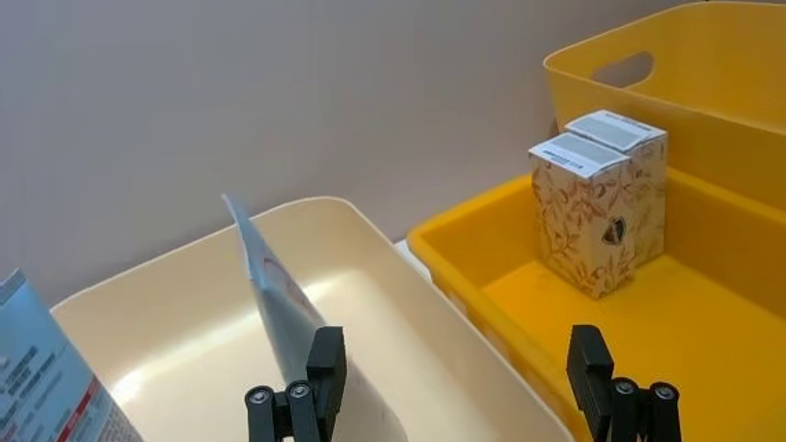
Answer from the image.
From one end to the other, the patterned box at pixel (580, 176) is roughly 10.8cm.
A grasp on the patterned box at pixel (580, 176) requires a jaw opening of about 6.5cm.
